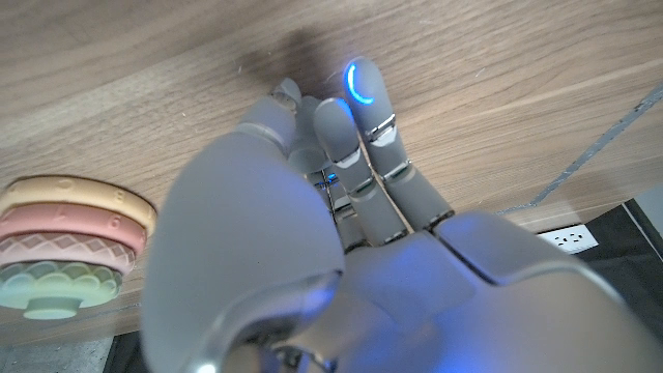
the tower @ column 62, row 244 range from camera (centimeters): 15
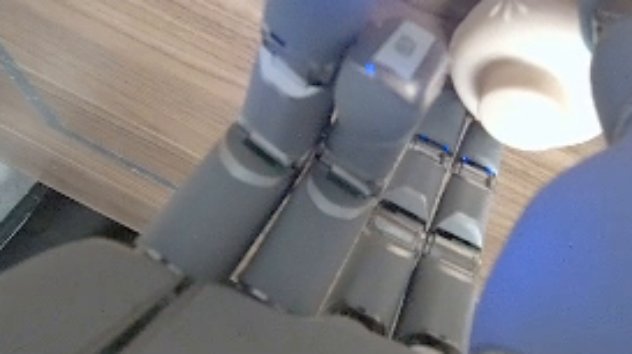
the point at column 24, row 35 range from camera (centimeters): 33
